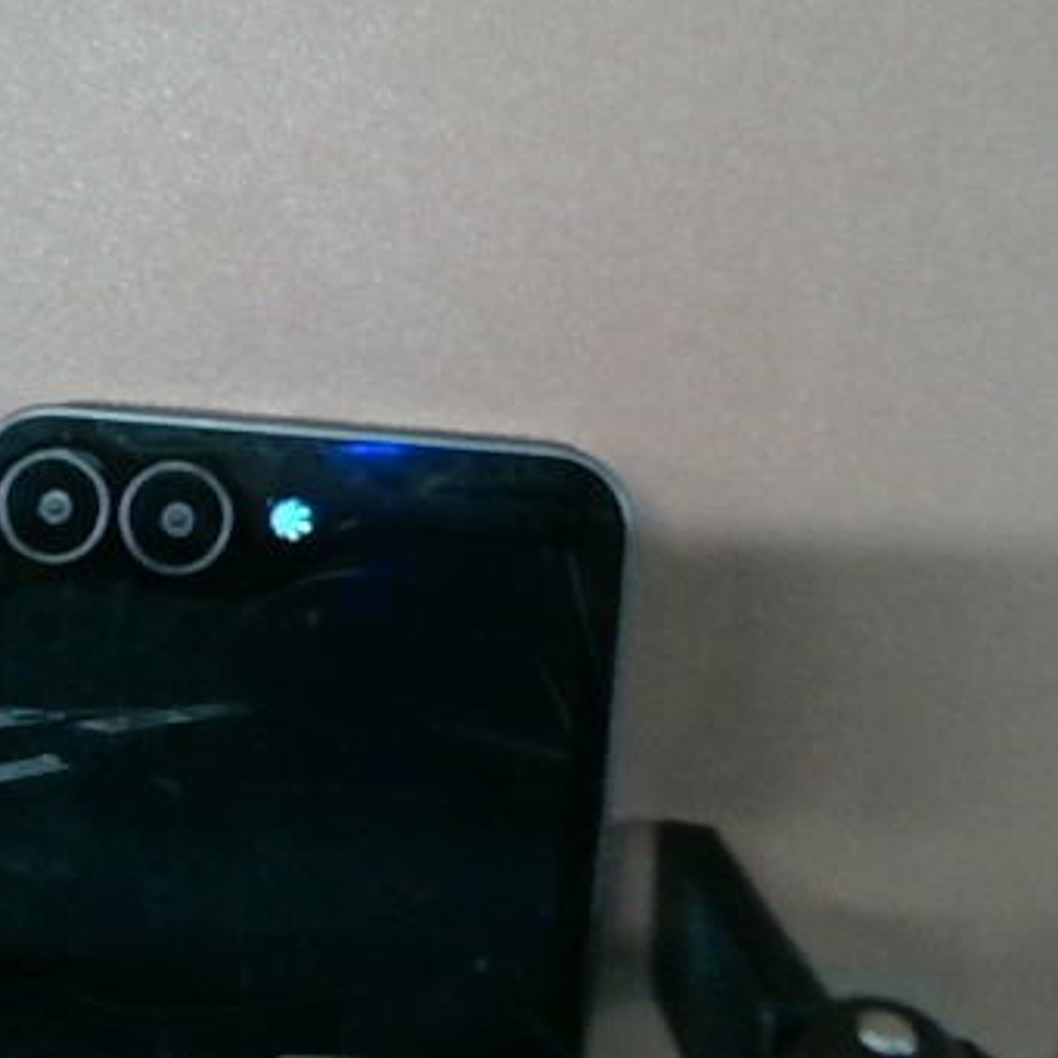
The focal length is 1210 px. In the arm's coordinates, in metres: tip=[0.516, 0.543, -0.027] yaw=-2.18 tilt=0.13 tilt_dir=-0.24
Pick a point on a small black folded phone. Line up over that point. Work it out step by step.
Small black folded phone: pixel (280, 752)
Spot straight below the gripper: (319, 848)
Error right in the picture: about -0.001 m
Error up in the picture: about 0.022 m
Picture right, in the arm's axes = (cos(yaw), sin(yaw)) = (cos(-2.18), sin(-2.18)) = (-0.572, -0.820)
Picture up, in the arm's axes = (-sin(yaw), cos(yaw)) = (0.820, -0.572)
Move = error right * picture right + error up * picture up = -0.001 * (-0.572, -0.820) + 0.022 * (0.820, -0.572) = (0.019, -0.012) m
Target = tip + move = (0.516, 0.543) + (0.019, -0.012) = (0.535, 0.531) m
Length of the move = sqrt(0.019^2 + (-0.012)^2) = 0.022 m
Lined up before moving (within 0.02 m)? 0.022 >= 0.02, so no
